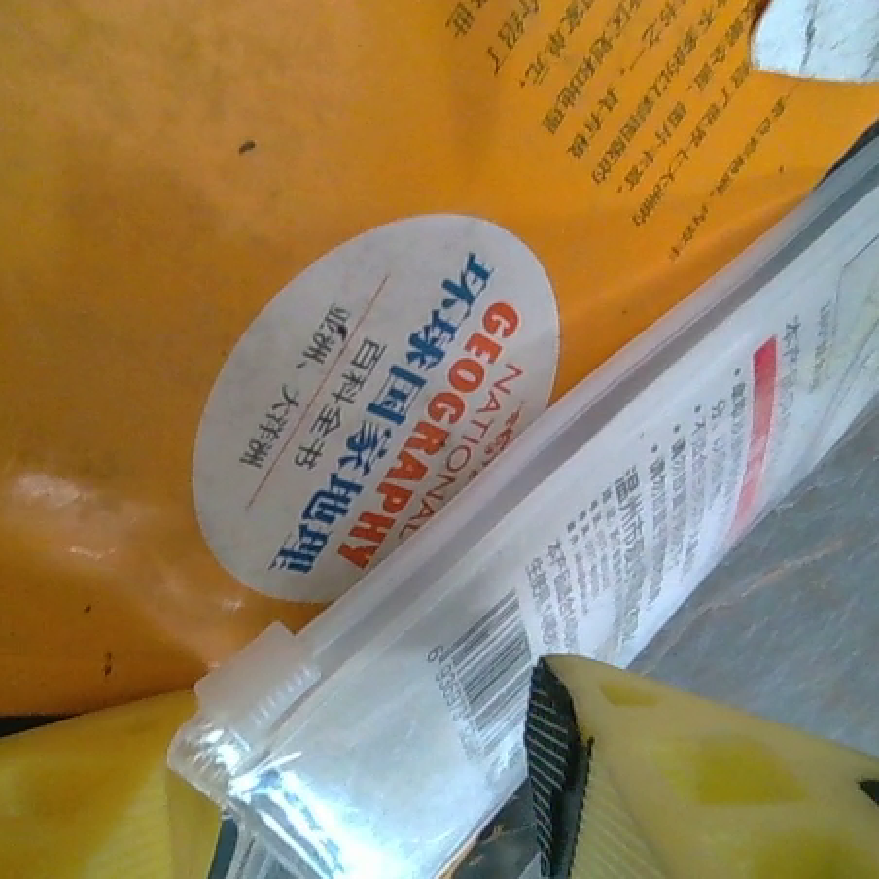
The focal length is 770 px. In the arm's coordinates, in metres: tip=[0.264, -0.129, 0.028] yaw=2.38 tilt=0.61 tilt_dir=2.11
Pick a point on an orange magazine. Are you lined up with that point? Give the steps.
Orange magazine: pixel (121, 337)
Spot straight below the gripper: (373, 697)
Offset right in the image: about -0.017 m
Offset up in the image: about 0.051 m
Image right, in the arm's axes = (cos(yaw), sin(yaw)) = (cos(2.38), sin(2.38)) = (-0.724, 0.690)
Image up, in the arm's axes = (-sin(yaw), cos(yaw)) = (-0.690, -0.724)
Move = offset right * image right + offset up * image up = -0.017 * (-0.724, 0.690) + 0.051 * (-0.690, -0.724) = (-0.023, -0.049) m
New position = tip + move = (0.264, -0.129) + (-0.023, -0.049) = (0.241, -0.178) m
Distance to move = sqrt((-0.023)^2 + (-0.049)^2) = 0.054 m
Lined up (within 0.02 m)? 0.054 >= 0.02, so no
